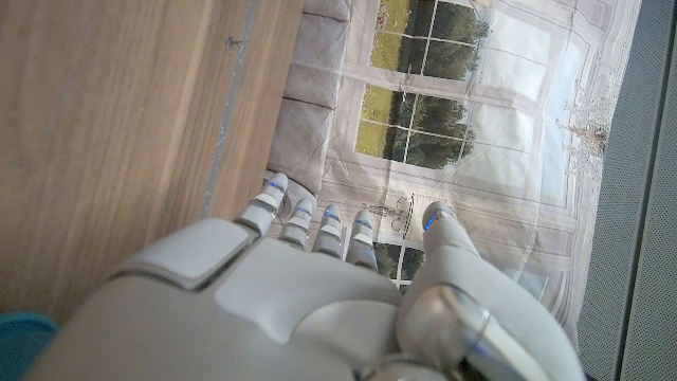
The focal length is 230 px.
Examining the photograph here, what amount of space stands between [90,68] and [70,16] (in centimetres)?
1.9

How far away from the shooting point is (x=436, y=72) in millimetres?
549

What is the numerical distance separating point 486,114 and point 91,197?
0.654 metres

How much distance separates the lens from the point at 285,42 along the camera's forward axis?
1.467 ft

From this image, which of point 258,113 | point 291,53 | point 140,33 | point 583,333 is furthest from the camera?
point 583,333

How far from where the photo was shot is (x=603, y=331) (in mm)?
1089

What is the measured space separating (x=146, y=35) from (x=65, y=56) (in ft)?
0.163

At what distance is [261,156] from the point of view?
45.7 centimetres

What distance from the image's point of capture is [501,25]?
534 millimetres

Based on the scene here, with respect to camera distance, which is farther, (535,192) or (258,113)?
(535,192)

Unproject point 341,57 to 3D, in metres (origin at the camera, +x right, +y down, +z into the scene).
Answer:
(-0.003, -0.304, 0.547)

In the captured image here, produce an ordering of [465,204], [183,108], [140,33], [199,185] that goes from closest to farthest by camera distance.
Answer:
[140,33] < [183,108] < [199,185] < [465,204]

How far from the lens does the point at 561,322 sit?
1.997 feet

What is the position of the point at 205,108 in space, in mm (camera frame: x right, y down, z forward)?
(-128, -78, 219)

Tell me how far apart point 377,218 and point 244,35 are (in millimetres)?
429

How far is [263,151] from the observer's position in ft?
1.525

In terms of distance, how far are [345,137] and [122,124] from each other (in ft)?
1.487

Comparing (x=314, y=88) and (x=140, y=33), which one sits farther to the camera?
(x=314, y=88)

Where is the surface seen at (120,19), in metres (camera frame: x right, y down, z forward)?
(-0.113, -0.084, 0.119)

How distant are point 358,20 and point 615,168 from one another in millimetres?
1314

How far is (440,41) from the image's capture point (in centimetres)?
54.0

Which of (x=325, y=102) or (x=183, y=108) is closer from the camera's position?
(x=183, y=108)

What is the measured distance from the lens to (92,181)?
0.124 meters
